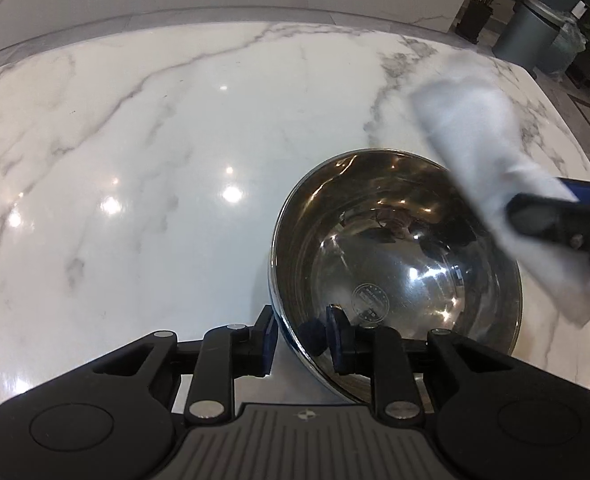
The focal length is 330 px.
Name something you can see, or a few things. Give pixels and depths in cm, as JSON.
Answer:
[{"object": "white grey-veined marble table", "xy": [142, 151], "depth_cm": 22.4}, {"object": "shiny round stainless-steel bowl", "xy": [397, 267], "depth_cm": 17.0}]

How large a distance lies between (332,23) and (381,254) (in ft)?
4.11

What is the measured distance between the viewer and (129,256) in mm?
190

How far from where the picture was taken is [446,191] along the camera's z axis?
165 millimetres

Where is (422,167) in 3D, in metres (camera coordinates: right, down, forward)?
(0.066, -0.038, 0.161)

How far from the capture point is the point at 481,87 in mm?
116

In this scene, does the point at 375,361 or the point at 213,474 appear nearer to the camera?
the point at 213,474

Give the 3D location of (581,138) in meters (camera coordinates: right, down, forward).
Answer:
(1.487, -0.523, 1.187)

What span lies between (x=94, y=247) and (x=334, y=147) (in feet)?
0.62

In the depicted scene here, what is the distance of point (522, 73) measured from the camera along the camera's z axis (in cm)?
42.3

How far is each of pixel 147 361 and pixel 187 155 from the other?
7.12 inches

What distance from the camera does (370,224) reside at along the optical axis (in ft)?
0.56

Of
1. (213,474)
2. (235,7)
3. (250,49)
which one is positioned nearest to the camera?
(213,474)

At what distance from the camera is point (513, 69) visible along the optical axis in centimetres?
41.8

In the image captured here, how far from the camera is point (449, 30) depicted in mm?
1304

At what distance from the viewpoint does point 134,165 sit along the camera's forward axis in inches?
8.56

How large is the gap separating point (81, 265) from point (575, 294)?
0.26 m
